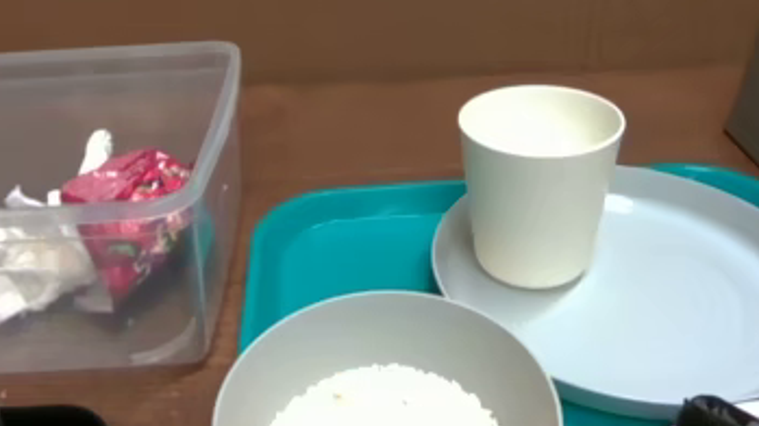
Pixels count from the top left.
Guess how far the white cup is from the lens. 14 inches
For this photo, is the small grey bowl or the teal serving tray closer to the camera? The small grey bowl
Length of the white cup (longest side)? 4 inches
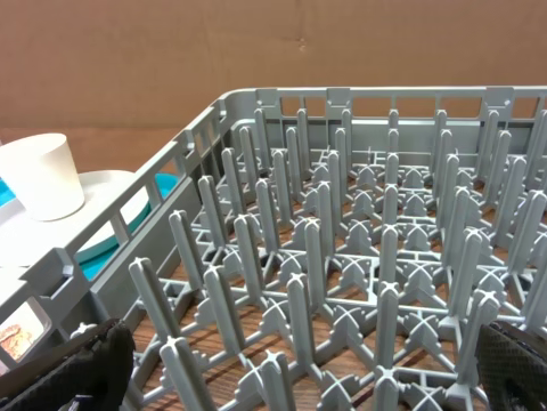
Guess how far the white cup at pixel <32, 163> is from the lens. 15 inches
